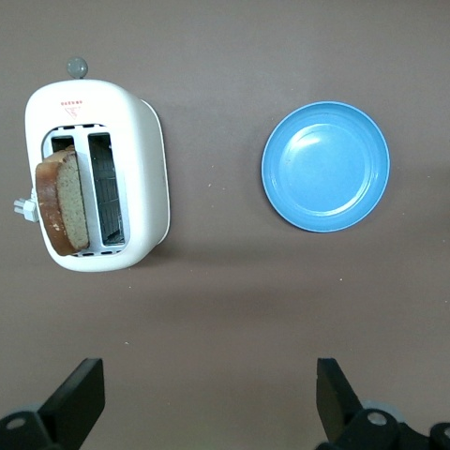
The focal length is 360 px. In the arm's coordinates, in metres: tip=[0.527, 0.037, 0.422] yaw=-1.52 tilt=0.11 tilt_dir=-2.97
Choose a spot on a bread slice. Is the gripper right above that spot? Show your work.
Bread slice: pixel (57, 172)
Spot straight below the gripper: (224, 214)
Offset right in the picture: about -0.158 m
Offset up in the picture: about 0.080 m
Picture right, in the arm's axes = (cos(yaw), sin(yaw)) = (cos(-1.52), sin(-1.52)) = (0.051, -0.999)
Picture up, in the arm's axes = (-sin(yaw), cos(yaw)) = (0.999, 0.051)
Move = offset right * picture right + offset up * picture up = -0.158 * (0.051, -0.999) + 0.080 * (0.999, 0.051) = (0.072, 0.162) m
New position = tip + move = (0.527, 0.037) + (0.072, 0.162) = (0.599, 0.199) m
Length of the move = sqrt(0.072^2 + 0.162^2) = 0.177 m
Lined up (within 0.02 m)? 0.177 >= 0.02, so no
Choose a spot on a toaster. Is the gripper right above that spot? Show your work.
Toaster: pixel (112, 127)
Spot straight below the gripper: (224, 214)
Offset right in the picture: about -0.121 m
Offset up in the picture: about 0.127 m
Picture right, in the arm's axes = (cos(yaw), sin(yaw)) = (cos(-1.52), sin(-1.52)) = (0.051, -0.999)
Picture up, in the arm's axes = (-sin(yaw), cos(yaw)) = (0.999, 0.051)
Move = offset right * picture right + offset up * picture up = -0.121 * (0.051, -0.999) + 0.127 * (0.999, 0.051) = (0.121, 0.127) m
New position = tip + move = (0.527, 0.037) + (0.121, 0.127) = (0.648, 0.164) m
Length of the move = sqrt(0.121^2 + 0.127^2) = 0.175 m
Lined up (within 0.02 m)? 0.175 >= 0.02, so no
